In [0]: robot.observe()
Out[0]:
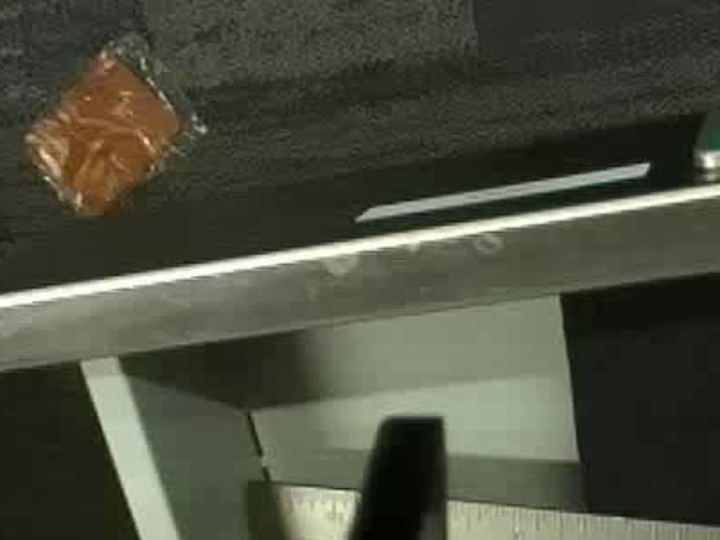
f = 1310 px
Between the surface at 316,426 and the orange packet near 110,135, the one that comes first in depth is the surface at 316,426.
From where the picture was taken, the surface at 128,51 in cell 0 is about 1.174 m away.
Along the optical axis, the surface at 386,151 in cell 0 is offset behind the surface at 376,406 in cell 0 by 0.744 m.
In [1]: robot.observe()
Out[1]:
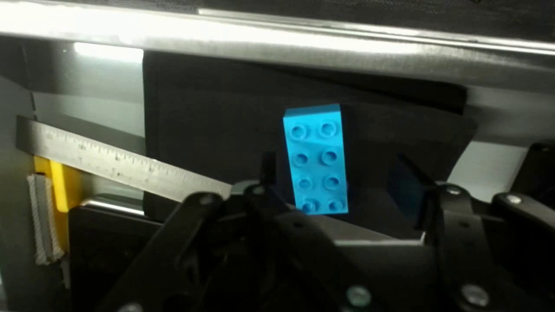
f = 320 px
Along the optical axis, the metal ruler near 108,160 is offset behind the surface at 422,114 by 0.030 m.
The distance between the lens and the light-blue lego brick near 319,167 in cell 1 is 0.196 m.
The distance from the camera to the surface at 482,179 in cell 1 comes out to 0.231 m.
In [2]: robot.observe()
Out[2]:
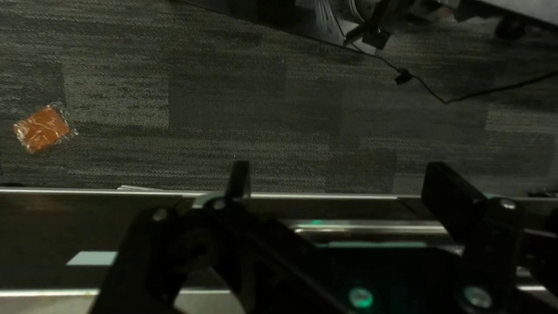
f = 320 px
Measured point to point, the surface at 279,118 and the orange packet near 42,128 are 0.654 m apart.
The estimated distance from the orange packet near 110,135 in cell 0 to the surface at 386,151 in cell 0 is 0.251 m.
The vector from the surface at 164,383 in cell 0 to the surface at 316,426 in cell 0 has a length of 0.045 m.
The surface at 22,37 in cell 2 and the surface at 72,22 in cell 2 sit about 0.138 m from each other.
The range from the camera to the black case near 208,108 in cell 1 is 0.215 m.
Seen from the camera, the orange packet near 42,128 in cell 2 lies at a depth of 0.879 m.
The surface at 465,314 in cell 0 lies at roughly 0.357 m from the camera.
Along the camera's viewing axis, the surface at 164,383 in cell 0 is 0.374 m out.
